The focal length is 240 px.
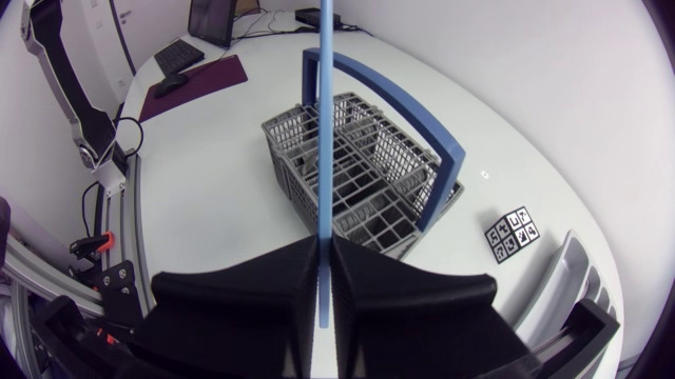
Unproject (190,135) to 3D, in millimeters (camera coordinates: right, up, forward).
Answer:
(-308, 95, 470)

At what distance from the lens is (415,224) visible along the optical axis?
0.678 feet

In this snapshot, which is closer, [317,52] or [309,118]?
[317,52]

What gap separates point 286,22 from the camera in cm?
99.9

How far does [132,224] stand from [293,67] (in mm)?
582

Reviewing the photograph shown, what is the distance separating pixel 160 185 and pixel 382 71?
0.644 metres

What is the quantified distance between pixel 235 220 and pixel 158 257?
0.488ft

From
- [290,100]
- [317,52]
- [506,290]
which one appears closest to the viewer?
[317,52]

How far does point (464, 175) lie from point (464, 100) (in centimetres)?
30.0

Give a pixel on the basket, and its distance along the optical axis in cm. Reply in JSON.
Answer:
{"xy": [363, 173], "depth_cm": 24.5}

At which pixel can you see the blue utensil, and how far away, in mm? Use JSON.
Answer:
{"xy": [328, 116], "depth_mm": 93}

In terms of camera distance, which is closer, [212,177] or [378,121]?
[378,121]

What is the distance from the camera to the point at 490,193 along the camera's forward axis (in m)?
0.377

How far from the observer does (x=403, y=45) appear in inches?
30.03

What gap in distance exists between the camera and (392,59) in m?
0.711

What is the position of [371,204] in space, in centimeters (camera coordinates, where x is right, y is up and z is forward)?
(4.1, -2.6, 22.3)

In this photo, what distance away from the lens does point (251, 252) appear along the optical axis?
31.4cm

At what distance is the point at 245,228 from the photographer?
33.6 centimetres

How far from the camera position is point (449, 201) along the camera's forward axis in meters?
0.225
